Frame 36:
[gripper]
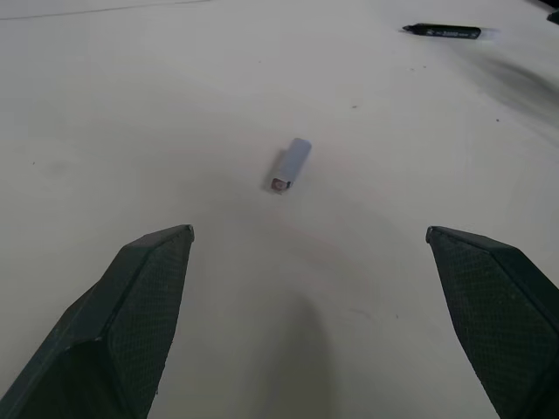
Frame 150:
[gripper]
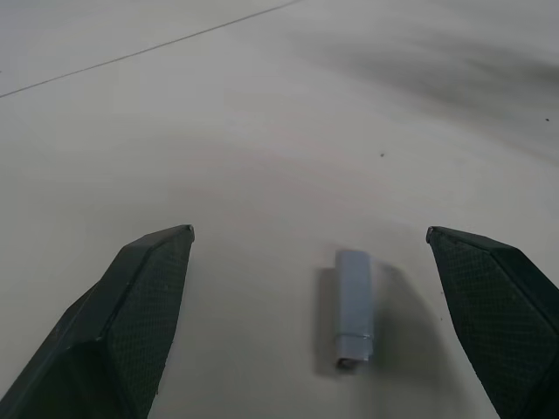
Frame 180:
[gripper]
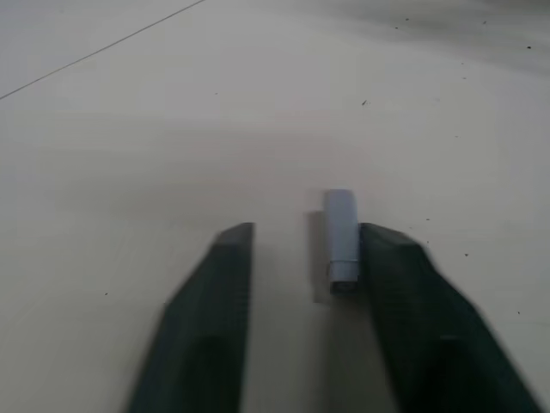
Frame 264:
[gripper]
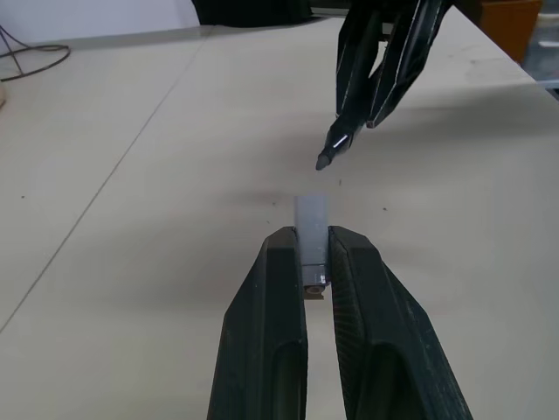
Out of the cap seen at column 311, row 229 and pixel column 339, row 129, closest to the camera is the cap seen at column 311, row 229.
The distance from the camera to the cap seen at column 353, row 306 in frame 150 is 3.5 in.
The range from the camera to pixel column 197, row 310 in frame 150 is 3.7 in.
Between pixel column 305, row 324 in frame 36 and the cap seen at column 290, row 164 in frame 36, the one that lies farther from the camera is the cap seen at column 290, row 164 in frame 36.
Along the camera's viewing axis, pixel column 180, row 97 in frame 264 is 15.5 in out.
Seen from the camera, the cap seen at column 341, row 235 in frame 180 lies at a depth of 3.8 in.
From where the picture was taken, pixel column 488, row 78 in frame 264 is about 13.1 in away.
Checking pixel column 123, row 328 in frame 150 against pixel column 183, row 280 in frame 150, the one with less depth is pixel column 123, row 328 in frame 150.
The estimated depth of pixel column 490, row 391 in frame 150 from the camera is 2.8 in.
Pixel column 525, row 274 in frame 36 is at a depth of 2.6 in.
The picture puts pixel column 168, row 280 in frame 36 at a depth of 3.2 in.
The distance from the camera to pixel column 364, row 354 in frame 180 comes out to 3.2 in.
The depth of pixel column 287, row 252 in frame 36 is 5.5 in.
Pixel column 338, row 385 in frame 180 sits 3.0 in from the camera.
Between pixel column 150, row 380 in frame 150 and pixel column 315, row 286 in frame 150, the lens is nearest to pixel column 150, row 380 in frame 150.
